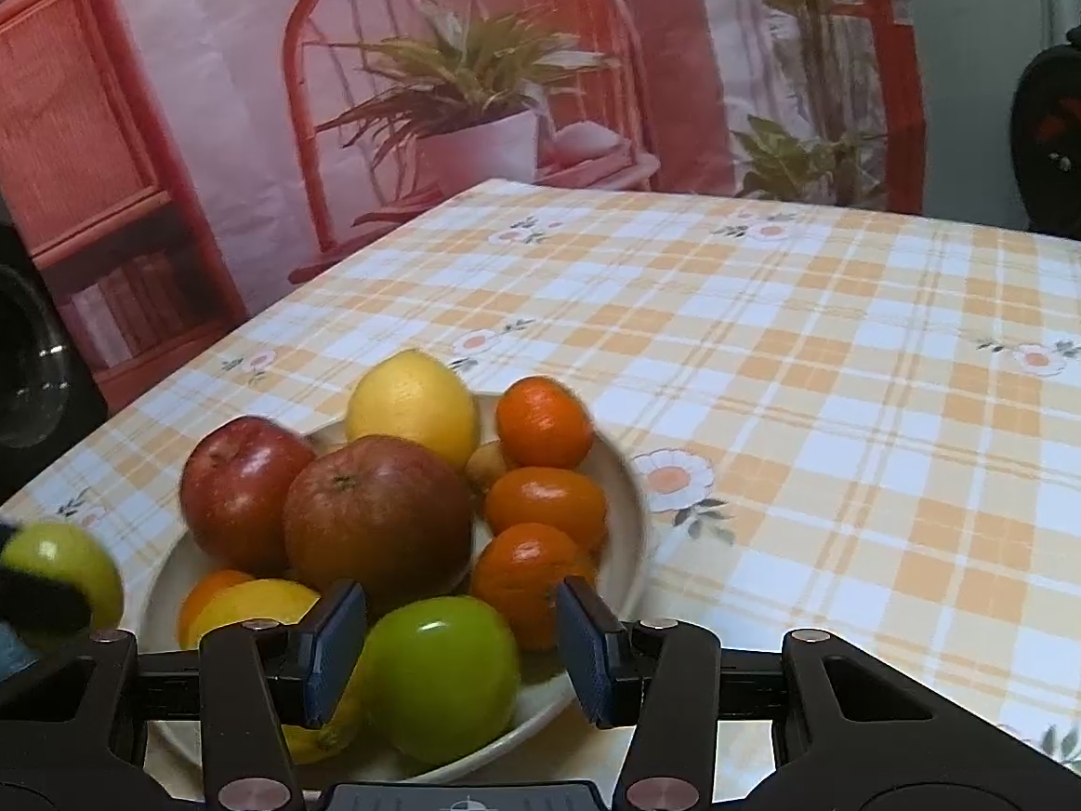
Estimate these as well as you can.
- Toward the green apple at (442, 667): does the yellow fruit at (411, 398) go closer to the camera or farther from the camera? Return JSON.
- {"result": "closer"}
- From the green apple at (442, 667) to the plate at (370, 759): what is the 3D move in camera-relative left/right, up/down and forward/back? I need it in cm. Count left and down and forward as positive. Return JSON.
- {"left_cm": 2.2, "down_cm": 3.7, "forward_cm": 1.8}
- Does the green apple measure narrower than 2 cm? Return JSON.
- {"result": false}
